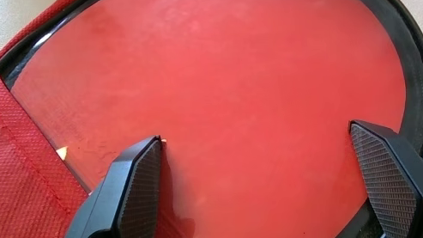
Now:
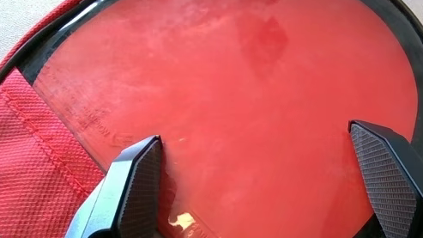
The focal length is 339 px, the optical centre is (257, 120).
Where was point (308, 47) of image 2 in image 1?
[289, 43]
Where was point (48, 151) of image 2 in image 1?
[23, 159]
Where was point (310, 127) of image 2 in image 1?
[287, 128]
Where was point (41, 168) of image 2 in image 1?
[15, 176]
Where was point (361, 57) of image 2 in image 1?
[345, 51]
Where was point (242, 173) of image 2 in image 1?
[215, 176]
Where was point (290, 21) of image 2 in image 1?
[271, 15]
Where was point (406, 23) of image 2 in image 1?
[395, 14]
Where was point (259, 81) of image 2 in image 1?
[236, 79]
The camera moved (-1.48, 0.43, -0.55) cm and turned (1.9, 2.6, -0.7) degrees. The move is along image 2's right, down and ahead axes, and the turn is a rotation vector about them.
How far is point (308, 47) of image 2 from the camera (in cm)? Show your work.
Same point in image 1: (289, 43)
Lens distortion: small
Without the rotation = (289, 43) rotated by (-1.9, -2.6, 0.7) degrees = (274, 55)
Disparity in x = 274 - 308 = -34 px
Pixels from centre = 274 - 257 = 17 px
Depth = (focal length * move right - pixels from centre * move ahead) / disparity = (339 * (-1.48) - 17 * (-0.55)) / (-34) = (-501.72 - (-9.35)) / (-34) = -492.37 / (-34) = 14.5 cm
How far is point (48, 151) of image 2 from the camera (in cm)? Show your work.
Same point in image 1: (23, 159)
Lens distortion: small
Without the rotation = (23, 159) rotated by (-1.9, -2.6, 0.7) degrees = (-2, 169)
Disparity in x = -2 - 48 = -50 px
Pixels from centre = -2 - 257 = -259 px
Depth = (focal length * move right - pixels from centre * move ahead) / disparity = (339 * (-1.48) - (-259) * (-0.55)) / (-50) = (-501.72 - 142.45) / (-50) = -644.17 / (-50) = 12.9 cm
